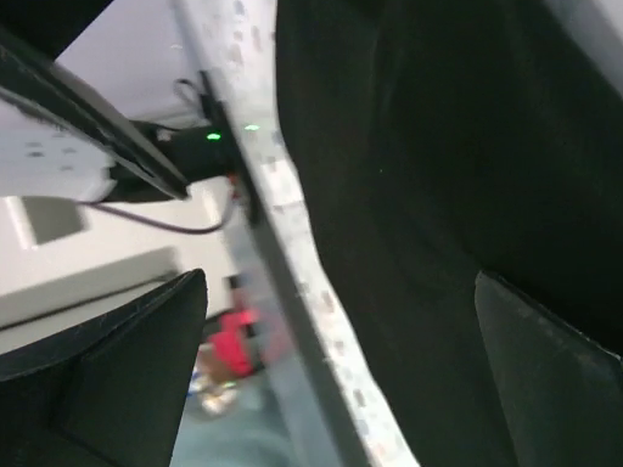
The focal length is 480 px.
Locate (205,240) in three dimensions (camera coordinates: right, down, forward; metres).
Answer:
(-0.504, 0.031, 2.333)

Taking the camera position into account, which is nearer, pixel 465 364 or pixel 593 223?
pixel 593 223

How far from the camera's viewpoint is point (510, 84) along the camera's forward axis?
10.8 centimetres

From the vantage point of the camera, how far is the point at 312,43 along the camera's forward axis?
20.6 cm

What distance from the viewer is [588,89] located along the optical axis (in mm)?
91

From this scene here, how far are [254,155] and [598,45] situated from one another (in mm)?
398

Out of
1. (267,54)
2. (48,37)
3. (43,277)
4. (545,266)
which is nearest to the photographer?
(545,266)

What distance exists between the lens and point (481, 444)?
18.1 cm

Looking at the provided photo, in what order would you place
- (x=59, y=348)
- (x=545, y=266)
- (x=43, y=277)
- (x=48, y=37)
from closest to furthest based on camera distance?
1. (x=59, y=348)
2. (x=545, y=266)
3. (x=48, y=37)
4. (x=43, y=277)

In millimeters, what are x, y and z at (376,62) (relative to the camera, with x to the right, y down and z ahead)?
(22, -58, 161)

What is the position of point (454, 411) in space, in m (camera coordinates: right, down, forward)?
(0.059, 0.073, 0.194)

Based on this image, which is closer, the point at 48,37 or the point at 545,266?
the point at 545,266

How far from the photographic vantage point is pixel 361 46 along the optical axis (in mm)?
173

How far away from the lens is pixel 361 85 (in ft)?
0.587

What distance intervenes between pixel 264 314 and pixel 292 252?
11.49 inches

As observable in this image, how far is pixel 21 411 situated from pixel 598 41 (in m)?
0.115

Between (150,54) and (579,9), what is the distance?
790 millimetres

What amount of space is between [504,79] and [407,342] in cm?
13.6

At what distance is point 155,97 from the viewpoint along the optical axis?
85.2 cm

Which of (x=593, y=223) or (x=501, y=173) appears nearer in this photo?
(x=593, y=223)

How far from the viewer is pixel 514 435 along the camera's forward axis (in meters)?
0.119

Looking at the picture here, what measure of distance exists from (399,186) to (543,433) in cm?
9.7

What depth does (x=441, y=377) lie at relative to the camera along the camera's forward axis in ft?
0.643
